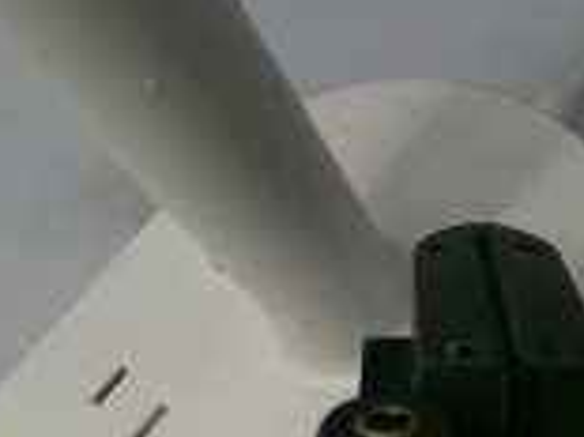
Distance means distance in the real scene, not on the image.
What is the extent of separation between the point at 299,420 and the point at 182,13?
7.5cm

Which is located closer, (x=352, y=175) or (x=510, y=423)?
(x=510, y=423)

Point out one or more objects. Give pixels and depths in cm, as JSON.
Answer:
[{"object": "slim white round stem", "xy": [107, 20], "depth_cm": 7.6}]

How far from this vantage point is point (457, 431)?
71 mm

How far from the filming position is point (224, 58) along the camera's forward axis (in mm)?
86

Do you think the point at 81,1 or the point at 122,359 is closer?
the point at 81,1

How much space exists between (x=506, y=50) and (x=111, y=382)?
0.12 m

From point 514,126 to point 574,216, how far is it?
23mm

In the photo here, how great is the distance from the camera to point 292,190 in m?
0.10

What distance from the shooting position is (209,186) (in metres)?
0.10

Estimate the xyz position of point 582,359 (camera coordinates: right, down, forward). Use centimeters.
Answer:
(2.5, 1.2, 6.9)

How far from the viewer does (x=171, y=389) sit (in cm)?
14.6

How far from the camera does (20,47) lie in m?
0.08

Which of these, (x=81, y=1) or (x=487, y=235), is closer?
(x=81, y=1)

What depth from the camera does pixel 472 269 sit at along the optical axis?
0.292 ft

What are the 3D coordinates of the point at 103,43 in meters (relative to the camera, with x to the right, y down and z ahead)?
(-0.017, -0.016, 0.078)

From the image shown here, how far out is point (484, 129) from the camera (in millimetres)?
149
